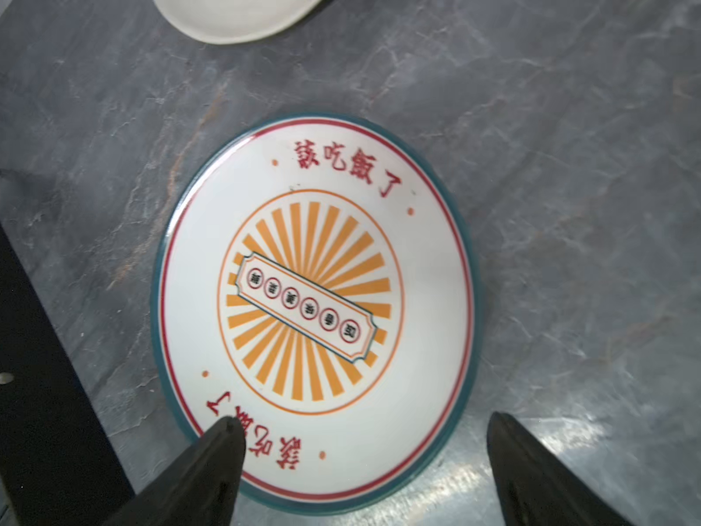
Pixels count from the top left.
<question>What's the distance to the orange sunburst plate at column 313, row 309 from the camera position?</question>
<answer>roughly 17.8 cm</answer>
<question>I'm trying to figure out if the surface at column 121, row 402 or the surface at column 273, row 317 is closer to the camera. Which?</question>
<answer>the surface at column 273, row 317</answer>
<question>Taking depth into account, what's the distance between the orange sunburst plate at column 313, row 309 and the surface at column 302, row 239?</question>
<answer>roughly 4.1 cm</answer>
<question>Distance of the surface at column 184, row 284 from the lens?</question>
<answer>roughly 20.0 cm</answer>
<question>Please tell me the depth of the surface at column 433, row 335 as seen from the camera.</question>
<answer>roughly 14.6 cm</answer>
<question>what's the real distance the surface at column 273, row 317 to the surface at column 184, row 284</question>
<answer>roughly 6.6 cm</answer>
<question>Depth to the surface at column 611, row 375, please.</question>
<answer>roughly 12.8 cm</answer>
